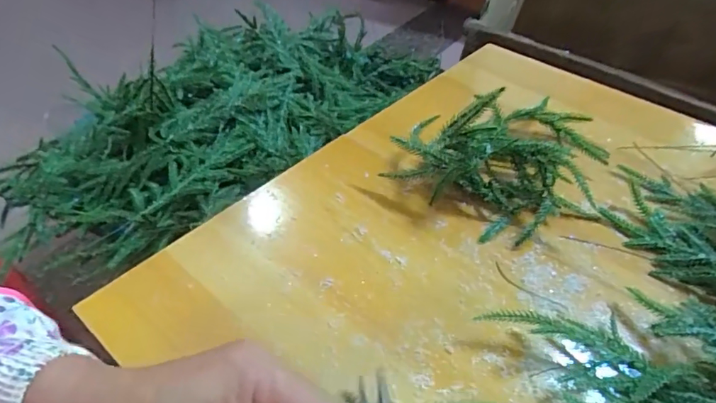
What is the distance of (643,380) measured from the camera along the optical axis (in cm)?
29.7

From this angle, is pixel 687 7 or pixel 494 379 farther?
pixel 687 7

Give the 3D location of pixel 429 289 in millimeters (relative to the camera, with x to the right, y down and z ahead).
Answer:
(55, 69, 376)

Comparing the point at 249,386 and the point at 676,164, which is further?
the point at 676,164

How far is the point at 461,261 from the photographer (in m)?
0.397

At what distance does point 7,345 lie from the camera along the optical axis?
221mm

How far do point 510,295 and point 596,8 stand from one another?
93.8 cm

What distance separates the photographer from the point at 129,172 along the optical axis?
2.253 ft

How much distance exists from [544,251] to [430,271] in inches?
3.98

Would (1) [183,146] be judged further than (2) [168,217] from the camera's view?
Yes

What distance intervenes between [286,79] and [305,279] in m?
0.522

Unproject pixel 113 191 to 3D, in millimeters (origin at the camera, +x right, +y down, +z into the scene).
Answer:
(-342, -13, 680)

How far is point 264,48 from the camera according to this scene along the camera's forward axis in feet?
2.970

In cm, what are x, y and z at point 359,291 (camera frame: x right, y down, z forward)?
(0.1, 7.0, 37.5)

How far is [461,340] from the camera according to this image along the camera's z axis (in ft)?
1.127

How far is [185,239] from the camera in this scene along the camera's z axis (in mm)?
407

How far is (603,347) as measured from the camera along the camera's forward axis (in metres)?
0.325

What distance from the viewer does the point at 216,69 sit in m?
0.810

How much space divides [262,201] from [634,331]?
318mm

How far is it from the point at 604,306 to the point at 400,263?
0.516ft

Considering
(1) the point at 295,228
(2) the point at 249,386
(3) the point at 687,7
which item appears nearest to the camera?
(2) the point at 249,386

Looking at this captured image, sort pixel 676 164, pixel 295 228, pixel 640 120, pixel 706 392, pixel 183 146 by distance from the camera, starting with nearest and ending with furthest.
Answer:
pixel 706 392 → pixel 295 228 → pixel 676 164 → pixel 640 120 → pixel 183 146

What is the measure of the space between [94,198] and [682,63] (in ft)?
4.013
